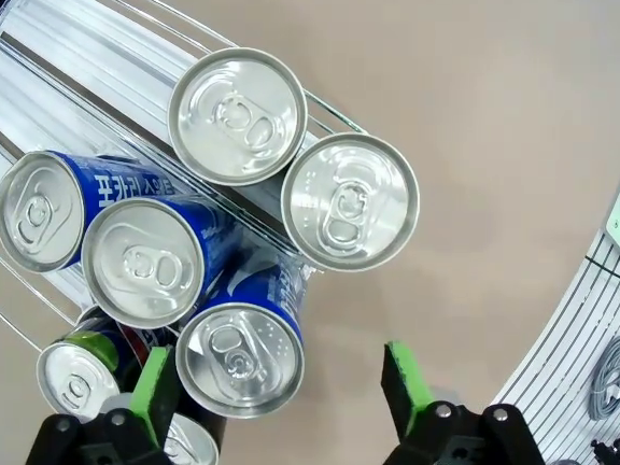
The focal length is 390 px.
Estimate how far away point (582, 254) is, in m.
0.288
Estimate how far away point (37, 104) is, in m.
0.268
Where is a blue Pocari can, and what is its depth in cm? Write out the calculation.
Position in the image: (240, 349)
Opposite edges: (181, 331), (301, 334)
Span in the image = √((301 − 181)² + (334 − 331)²) = 120 px
Actual span ≈ 4.6 cm
Distance = focal length × actual span ÷ span in the image = 390 × 4.6 ÷ 120 = 14.9 cm
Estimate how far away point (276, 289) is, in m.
0.177
